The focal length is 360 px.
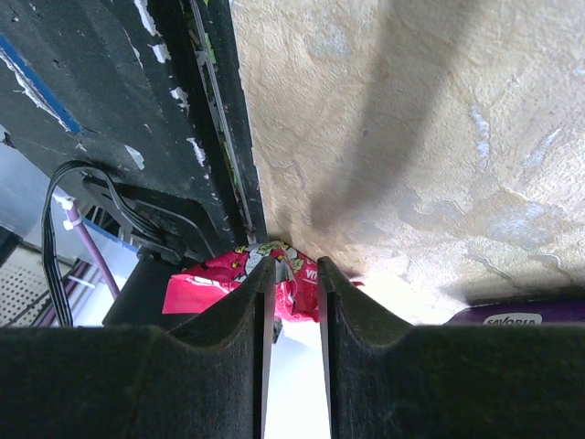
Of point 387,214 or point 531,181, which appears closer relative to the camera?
point 531,181

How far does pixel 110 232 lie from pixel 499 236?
30.1cm

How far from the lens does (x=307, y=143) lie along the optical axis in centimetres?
10.8

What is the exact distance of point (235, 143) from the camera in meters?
0.134

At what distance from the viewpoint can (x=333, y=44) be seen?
76 mm

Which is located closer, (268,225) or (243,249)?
(268,225)

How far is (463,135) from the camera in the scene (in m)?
0.083

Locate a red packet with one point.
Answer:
[215,283]

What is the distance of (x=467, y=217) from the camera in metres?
0.110

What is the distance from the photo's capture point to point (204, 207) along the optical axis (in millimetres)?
180

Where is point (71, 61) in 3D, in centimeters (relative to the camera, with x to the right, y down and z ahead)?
(-7.1, -5.1, 11.1)

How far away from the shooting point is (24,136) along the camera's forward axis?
173mm

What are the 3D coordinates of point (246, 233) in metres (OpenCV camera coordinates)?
(-0.030, 0.005, 0.207)

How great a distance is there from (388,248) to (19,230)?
537 mm

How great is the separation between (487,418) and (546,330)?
0.011m

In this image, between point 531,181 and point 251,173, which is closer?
point 531,181

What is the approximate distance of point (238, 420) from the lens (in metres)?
0.071

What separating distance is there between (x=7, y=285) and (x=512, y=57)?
0.780m
